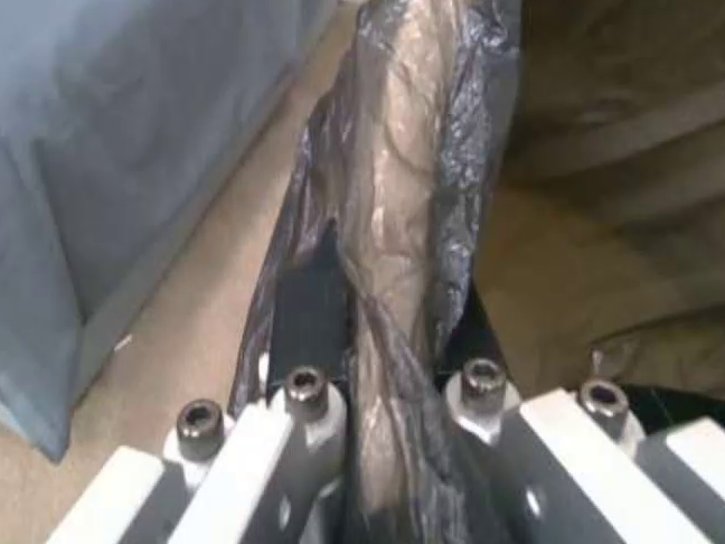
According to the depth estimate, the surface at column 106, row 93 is 461 millimeters from the camera.
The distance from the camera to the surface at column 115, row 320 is 607 millimeters.
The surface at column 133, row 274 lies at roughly 598 millimeters from the camera.
